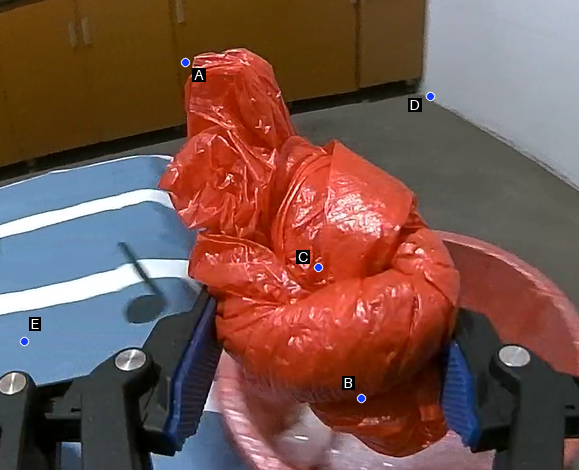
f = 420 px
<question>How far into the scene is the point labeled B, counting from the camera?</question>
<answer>9.3 centimetres.</answer>
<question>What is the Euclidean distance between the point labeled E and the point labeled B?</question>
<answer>32.0 centimetres.</answer>
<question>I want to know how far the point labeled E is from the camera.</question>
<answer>29.7 centimetres.</answer>
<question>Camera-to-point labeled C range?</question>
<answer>9.4 centimetres.</answer>
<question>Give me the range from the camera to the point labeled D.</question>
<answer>192.1 centimetres.</answer>
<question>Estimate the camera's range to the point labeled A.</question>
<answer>154.6 centimetres.</answer>
